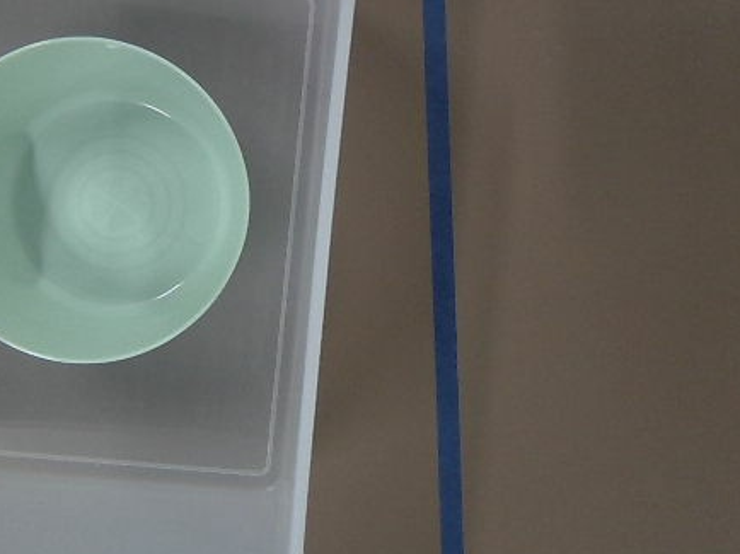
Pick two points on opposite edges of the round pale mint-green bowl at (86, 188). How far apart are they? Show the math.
Real span ≈ 12.0 cm
Edges: (84, 38), (84, 362)
Apparent span = 362 − 38 = 324 px
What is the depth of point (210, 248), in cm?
33.8
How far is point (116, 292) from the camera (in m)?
0.336
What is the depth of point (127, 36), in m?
0.338
